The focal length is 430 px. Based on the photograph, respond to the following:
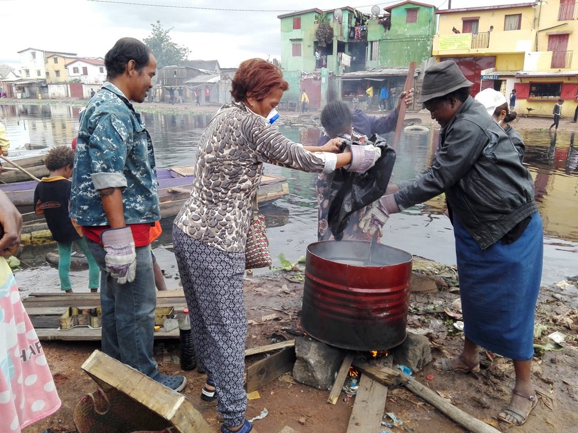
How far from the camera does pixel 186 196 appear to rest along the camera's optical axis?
30.3 feet

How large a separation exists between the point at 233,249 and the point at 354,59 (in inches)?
1693

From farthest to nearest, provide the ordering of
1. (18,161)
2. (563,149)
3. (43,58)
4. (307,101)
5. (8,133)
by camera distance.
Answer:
(43,58)
(307,101)
(8,133)
(563,149)
(18,161)

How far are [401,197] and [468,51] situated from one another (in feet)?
120

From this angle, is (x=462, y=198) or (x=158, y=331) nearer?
(x=462, y=198)

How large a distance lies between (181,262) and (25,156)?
1579 cm

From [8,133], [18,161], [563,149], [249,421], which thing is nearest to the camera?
[249,421]

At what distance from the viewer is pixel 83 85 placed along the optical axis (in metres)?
64.0

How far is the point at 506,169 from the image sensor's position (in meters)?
2.73

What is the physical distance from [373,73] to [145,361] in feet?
119

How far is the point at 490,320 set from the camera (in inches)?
115

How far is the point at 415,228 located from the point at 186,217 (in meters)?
6.85

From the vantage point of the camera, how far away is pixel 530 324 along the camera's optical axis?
2.85 metres

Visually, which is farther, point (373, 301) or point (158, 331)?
point (158, 331)

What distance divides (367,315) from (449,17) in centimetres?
3857

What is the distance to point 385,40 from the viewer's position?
3891cm

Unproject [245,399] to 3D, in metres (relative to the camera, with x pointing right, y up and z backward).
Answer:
(-0.26, -1.10, -2.57)

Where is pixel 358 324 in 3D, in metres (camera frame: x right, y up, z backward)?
(0.49, -0.77, -3.05)

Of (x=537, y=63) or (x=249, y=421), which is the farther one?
(x=537, y=63)

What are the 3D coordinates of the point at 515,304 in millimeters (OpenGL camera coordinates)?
(1481, -576, -2801)

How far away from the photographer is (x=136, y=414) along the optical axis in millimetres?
2404

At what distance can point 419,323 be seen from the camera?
13.7 feet

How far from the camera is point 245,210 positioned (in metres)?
2.50
